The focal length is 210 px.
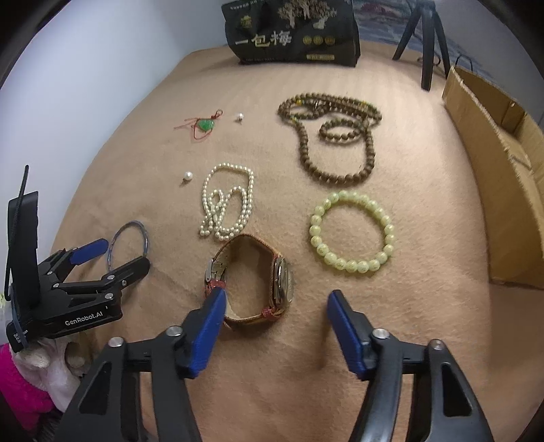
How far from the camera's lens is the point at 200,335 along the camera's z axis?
7.2cm

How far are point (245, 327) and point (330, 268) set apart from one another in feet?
0.23

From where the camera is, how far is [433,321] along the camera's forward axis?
0.10 metres

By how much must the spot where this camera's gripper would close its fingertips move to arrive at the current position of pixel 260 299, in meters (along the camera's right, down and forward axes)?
(-0.010, 0.006, 0.006)

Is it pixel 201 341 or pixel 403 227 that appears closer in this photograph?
pixel 201 341

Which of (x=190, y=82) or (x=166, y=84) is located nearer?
(x=190, y=82)

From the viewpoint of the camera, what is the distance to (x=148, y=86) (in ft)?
1.20

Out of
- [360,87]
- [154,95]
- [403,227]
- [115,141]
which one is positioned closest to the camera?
[403,227]

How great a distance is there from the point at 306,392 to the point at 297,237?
0.11 meters

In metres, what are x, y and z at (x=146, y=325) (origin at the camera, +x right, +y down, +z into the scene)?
(-0.112, 0.078, 0.148)

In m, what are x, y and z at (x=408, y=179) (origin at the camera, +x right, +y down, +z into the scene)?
(0.111, -0.047, 0.141)

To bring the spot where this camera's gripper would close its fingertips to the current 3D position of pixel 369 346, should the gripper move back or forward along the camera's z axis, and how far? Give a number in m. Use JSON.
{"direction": "back", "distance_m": 0.065}

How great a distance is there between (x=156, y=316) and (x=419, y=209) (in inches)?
9.05

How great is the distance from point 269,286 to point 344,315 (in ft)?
0.20

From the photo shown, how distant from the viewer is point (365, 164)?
0.511 ft

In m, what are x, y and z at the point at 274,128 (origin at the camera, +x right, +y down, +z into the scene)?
(0.001, -0.112, 0.196)

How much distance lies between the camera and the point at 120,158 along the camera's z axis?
264 mm

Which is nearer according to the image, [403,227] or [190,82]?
[403,227]

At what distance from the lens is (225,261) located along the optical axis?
14.5cm

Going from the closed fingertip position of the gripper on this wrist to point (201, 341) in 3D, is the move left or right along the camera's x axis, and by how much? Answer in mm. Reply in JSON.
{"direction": "left", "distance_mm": 29}

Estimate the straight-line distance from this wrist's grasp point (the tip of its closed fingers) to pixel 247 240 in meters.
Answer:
0.04

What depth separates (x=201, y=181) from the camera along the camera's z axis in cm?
18.9

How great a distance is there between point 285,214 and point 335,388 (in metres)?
0.13

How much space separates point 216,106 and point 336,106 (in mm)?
163

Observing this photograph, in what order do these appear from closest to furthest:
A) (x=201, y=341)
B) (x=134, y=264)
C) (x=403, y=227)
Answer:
(x=201, y=341), (x=403, y=227), (x=134, y=264)

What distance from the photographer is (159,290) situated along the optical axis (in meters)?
0.16

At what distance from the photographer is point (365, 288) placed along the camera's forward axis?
0.12 metres
